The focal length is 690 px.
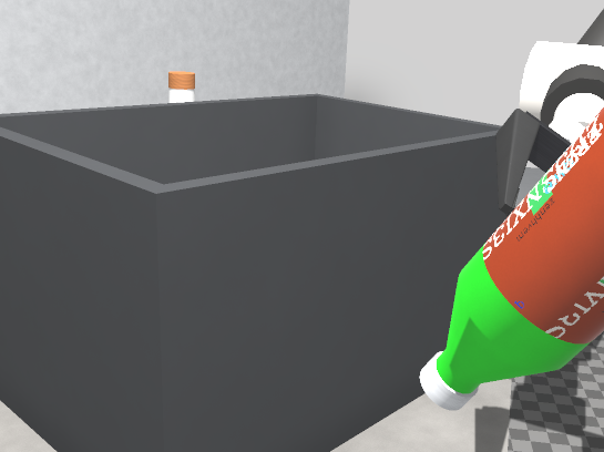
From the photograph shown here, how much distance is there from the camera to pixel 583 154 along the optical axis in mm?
279

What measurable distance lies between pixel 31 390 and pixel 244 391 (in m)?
0.18

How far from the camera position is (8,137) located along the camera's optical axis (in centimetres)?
46.1

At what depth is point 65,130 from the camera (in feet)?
1.87

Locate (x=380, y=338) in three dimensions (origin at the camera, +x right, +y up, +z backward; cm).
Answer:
(6.0, -8.6, -52.0)

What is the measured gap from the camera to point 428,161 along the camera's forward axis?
507 millimetres

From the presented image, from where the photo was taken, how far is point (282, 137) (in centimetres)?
73.9

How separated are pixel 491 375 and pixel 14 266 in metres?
0.33

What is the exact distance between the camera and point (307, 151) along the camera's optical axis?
0.77 metres

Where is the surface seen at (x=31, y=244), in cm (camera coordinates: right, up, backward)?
(-17.5, -1.2, -46.4)

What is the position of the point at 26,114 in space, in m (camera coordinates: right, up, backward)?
(-0.210, 0.085, -0.549)

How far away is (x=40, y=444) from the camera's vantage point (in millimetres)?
512

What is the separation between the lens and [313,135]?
771 millimetres

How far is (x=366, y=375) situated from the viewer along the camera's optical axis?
1.700ft
